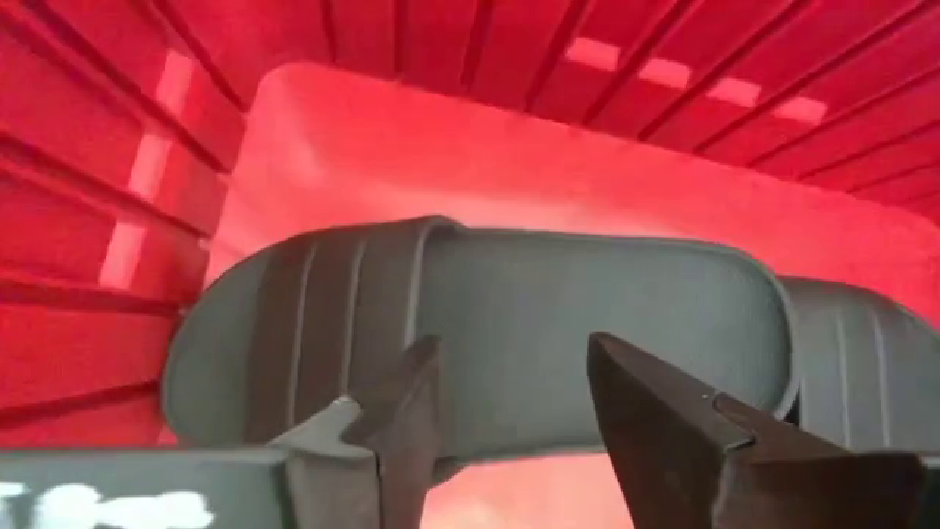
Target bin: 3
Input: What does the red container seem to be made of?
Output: Plastic
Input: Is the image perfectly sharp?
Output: No, it looks somewhat soft and blurry.
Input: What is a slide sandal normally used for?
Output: It is worn on the foot as casual footwear.
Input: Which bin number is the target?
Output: Bin 3
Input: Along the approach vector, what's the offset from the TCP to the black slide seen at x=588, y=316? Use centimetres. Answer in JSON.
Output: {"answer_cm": 6.0}
